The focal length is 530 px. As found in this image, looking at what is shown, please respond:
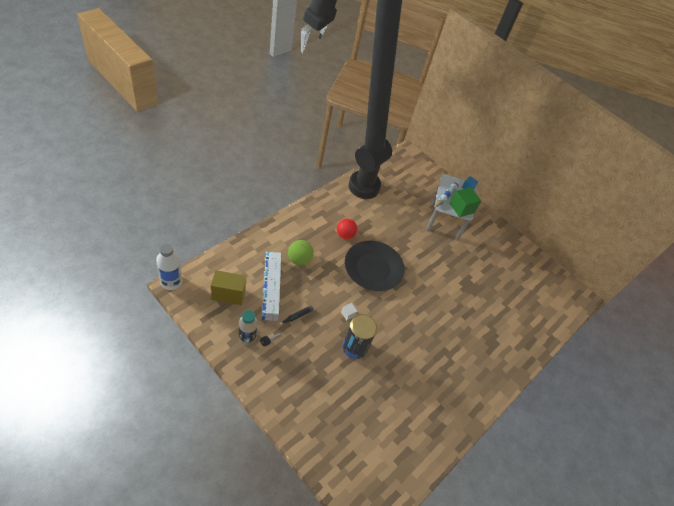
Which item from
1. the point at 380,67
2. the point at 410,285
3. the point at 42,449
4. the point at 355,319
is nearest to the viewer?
the point at 355,319

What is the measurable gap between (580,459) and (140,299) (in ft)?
6.429

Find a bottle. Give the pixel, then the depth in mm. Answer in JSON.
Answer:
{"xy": [169, 267], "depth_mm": 1305}

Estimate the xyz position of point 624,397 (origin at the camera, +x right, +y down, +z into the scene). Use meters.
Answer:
(1.304, 0.653, 2.376)

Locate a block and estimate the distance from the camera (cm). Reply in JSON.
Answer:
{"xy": [228, 287], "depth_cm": 133.6}

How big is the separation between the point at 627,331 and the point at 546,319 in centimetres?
137.4

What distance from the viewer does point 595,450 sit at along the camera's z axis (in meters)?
2.202

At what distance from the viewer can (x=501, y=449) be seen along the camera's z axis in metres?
2.140

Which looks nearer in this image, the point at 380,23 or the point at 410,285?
the point at 380,23

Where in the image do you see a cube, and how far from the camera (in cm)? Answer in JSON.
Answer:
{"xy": [465, 202], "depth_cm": 150.9}

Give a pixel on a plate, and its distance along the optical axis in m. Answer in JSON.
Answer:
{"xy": [374, 265], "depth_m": 1.533}

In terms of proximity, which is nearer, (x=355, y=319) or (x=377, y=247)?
(x=355, y=319)

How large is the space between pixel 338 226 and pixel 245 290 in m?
0.336

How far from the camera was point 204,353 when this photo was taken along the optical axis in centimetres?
129.7

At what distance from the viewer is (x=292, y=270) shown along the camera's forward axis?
4.862 feet

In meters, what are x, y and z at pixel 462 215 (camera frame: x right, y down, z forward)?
(0.369, -0.110, 1.546)

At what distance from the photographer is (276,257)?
1.453 meters

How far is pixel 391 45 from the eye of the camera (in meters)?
1.322

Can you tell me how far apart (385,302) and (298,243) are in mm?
293

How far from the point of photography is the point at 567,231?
158.0cm

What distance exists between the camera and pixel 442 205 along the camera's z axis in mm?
1567
